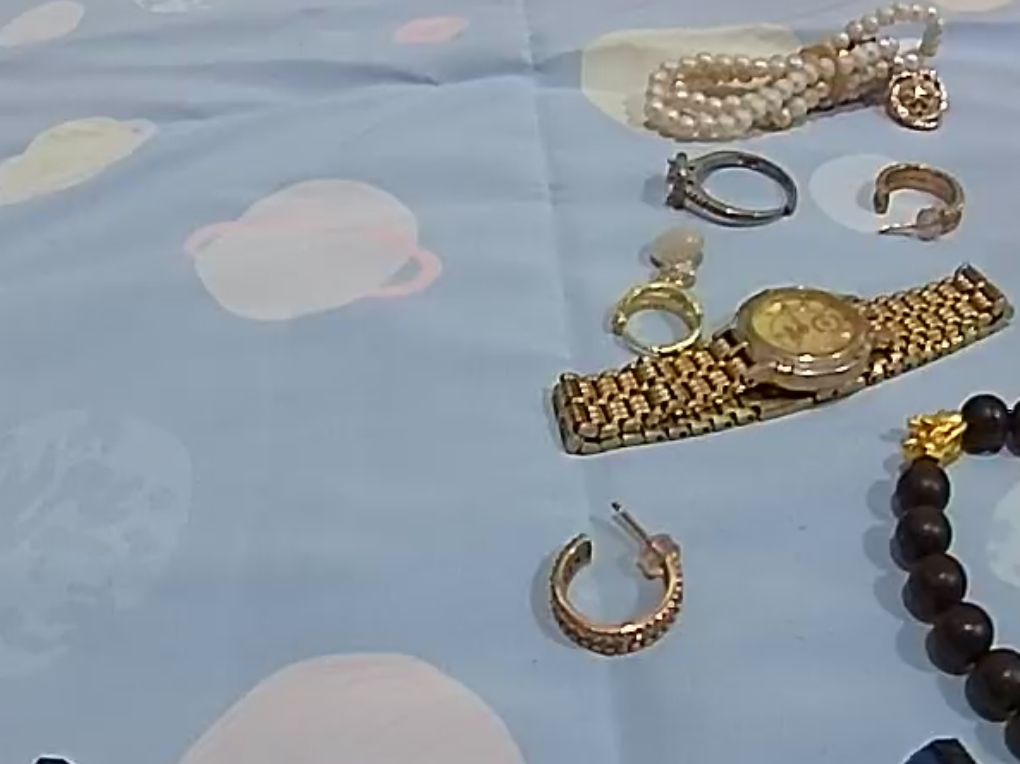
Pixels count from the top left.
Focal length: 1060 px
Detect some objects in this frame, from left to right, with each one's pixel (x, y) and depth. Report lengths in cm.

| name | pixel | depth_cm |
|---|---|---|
| gold ring | [659, 558] | 13.9 |
| gold wristwatch | [783, 350] | 15.5 |
| pearl bracelet | [886, 54] | 20.0 |

